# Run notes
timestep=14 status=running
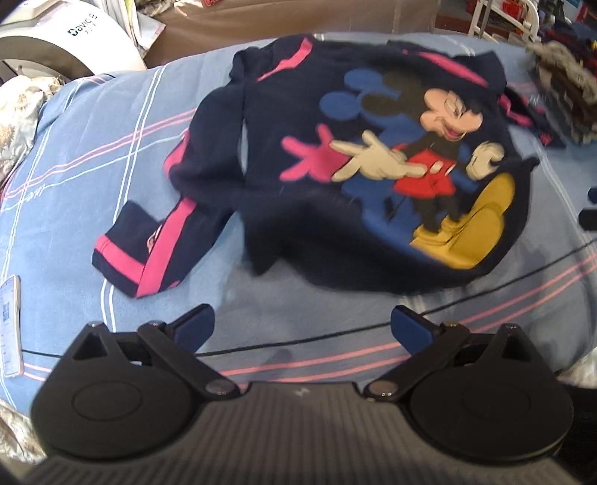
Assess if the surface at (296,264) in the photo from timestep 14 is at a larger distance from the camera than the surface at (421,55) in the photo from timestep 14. No
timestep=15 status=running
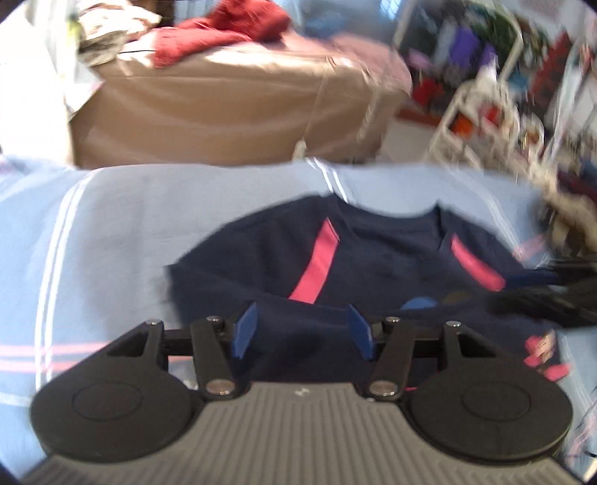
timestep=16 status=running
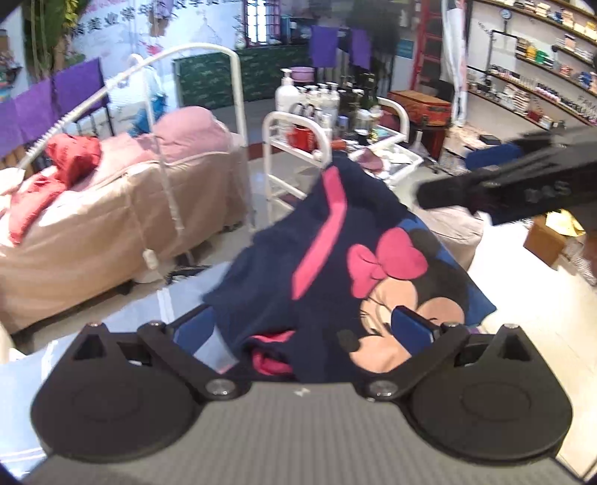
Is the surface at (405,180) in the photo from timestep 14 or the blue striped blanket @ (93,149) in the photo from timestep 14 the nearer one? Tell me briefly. The surface at (405,180) in the photo from timestep 14, I think.
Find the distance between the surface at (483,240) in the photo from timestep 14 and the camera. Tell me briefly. I'd estimate 0.234 metres.
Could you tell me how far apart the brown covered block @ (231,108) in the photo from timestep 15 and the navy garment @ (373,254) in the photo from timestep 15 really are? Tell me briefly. 0.881 metres or so.
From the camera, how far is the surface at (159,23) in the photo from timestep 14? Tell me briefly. That's 0.790 metres.
